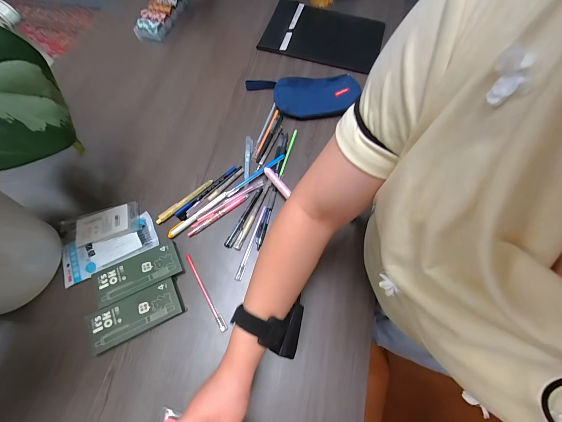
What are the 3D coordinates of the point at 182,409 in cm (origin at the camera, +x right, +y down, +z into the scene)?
(-15.1, 30.2, 38.6)

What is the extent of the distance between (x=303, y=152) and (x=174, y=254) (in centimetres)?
34.3

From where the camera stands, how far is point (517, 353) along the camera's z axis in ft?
0.567

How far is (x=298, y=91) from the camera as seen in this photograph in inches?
24.81

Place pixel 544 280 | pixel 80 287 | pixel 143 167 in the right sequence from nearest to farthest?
pixel 544 280, pixel 80 287, pixel 143 167

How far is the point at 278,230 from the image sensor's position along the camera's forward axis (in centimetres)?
30.9

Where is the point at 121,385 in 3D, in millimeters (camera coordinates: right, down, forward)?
(-250, 273, 397)

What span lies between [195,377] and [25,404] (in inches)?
9.98

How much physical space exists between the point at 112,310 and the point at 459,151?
52.0cm

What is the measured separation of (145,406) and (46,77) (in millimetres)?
448

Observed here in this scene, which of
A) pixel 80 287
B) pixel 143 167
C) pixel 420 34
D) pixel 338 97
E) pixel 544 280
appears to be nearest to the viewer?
pixel 544 280

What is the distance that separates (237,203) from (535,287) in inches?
17.72

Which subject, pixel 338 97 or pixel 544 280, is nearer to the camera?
pixel 544 280

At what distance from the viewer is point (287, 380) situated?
41.5 centimetres

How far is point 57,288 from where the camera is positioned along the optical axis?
0.451 metres

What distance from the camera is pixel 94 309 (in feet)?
1.404

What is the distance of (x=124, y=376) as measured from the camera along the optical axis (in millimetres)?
402

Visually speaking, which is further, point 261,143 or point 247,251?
point 261,143

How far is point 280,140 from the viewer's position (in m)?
0.592

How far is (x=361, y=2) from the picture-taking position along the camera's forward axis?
2.876 ft

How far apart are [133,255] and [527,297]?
0.526 meters

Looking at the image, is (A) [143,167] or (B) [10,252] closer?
(B) [10,252]

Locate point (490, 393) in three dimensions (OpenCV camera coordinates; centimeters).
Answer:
(16.0, 14.0, 19.5)
